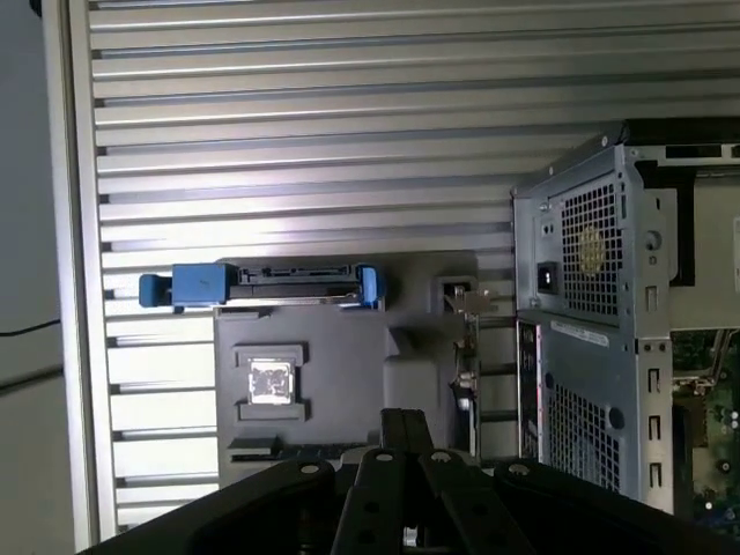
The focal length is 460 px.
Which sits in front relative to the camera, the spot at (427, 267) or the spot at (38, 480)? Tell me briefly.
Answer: The spot at (427, 267), it seems.
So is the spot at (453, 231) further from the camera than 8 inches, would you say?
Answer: Yes.
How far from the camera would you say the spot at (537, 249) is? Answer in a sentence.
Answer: The spot at (537, 249) sits about 14.1 inches away.
